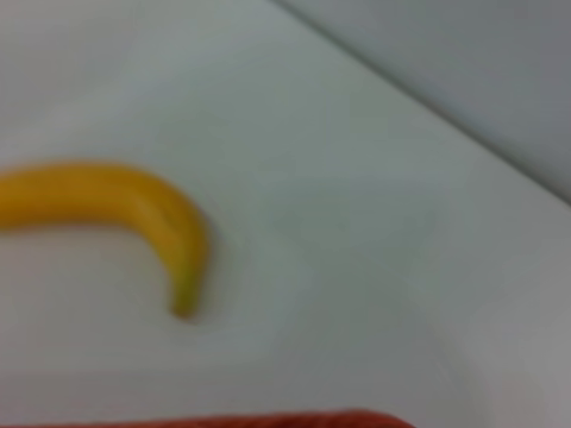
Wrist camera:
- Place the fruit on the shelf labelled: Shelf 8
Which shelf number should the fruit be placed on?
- Shelf 8
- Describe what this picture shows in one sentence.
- A blurry close-up of a yellow banana lying on a pale surface, with the edge of something reddish-orange at the bottom and a dark diagonal line at the upper right.
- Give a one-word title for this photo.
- Banana
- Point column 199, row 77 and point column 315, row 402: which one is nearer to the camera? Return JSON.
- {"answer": "point column 315, row 402"}
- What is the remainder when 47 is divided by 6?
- 5
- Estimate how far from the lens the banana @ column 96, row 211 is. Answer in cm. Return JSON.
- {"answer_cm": 45.8}
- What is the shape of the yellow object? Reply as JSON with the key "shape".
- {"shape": "curved"}
